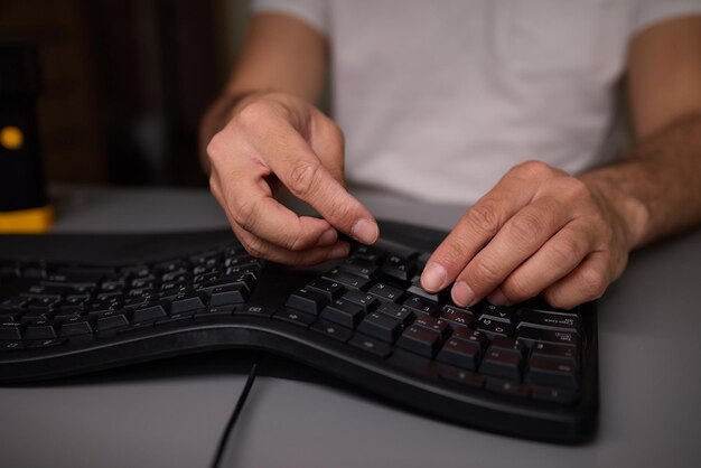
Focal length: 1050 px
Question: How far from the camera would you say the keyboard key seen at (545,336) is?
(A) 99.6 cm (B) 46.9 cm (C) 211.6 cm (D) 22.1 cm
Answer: B

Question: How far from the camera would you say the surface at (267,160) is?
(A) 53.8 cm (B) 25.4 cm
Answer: A

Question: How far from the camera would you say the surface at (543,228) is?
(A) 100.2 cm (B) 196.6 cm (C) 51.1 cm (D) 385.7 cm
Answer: C

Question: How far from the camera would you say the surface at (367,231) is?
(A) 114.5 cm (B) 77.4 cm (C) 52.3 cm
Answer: C

